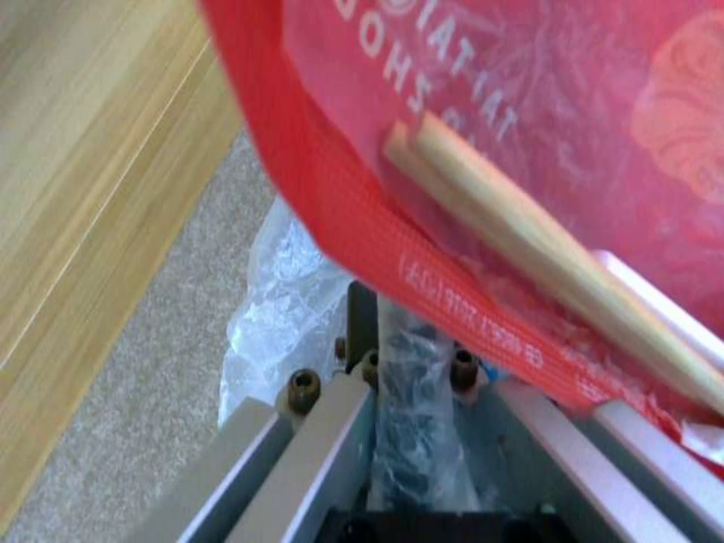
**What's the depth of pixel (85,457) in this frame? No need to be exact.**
342 mm

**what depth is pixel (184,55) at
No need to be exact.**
361 mm

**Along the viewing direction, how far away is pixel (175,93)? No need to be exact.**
353 mm

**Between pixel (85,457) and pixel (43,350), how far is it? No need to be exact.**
87 mm

